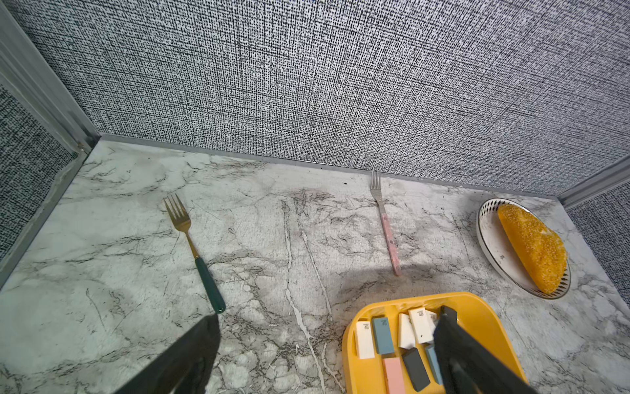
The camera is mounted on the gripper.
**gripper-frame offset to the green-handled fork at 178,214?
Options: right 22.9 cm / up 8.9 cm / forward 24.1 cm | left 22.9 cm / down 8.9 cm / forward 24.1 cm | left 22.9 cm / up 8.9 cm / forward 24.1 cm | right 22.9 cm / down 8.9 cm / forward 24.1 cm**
left 22.9 cm / down 8.9 cm / forward 24.1 cm

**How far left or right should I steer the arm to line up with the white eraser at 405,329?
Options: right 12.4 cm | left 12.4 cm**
right 12.4 cm

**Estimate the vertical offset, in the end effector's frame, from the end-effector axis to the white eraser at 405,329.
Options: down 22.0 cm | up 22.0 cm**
down 22.0 cm

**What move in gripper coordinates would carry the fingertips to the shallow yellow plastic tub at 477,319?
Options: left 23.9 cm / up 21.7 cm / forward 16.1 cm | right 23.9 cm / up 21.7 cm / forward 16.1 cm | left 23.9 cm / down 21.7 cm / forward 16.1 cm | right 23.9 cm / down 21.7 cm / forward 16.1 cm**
right 23.9 cm / down 21.7 cm / forward 16.1 cm

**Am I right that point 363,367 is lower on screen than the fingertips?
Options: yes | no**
yes

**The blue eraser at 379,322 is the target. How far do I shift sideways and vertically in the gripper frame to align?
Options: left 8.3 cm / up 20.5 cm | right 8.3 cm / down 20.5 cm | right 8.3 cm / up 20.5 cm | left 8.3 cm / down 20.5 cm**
right 8.3 cm / down 20.5 cm

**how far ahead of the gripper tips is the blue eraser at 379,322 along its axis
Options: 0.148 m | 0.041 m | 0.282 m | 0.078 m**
0.148 m

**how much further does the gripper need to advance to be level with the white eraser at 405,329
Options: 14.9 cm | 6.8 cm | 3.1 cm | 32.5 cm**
14.9 cm

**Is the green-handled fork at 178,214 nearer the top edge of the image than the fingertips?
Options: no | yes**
yes

